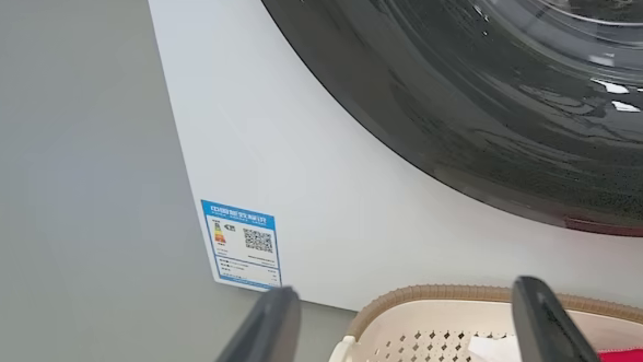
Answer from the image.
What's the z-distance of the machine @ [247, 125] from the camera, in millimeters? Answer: Approximately 397mm.
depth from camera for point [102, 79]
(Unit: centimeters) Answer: I'd estimate 80.7cm.
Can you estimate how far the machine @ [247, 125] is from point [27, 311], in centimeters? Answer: That's roughly 31.6cm.
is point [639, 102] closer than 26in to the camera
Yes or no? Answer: yes
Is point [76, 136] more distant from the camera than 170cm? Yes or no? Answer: no
